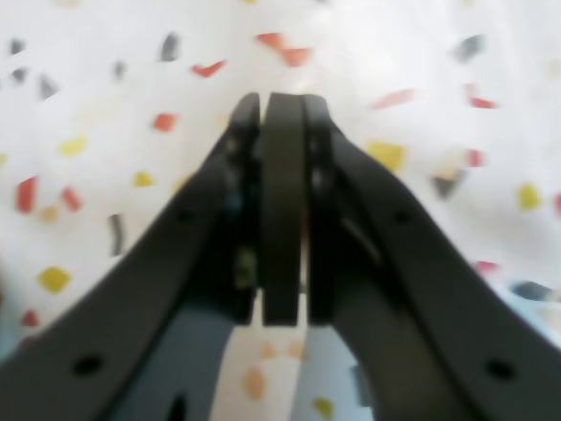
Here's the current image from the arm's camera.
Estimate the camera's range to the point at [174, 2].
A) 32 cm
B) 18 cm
B
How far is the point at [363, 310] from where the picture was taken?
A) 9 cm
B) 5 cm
A
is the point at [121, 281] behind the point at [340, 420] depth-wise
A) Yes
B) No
B
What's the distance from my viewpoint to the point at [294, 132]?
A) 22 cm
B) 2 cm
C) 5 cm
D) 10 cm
D
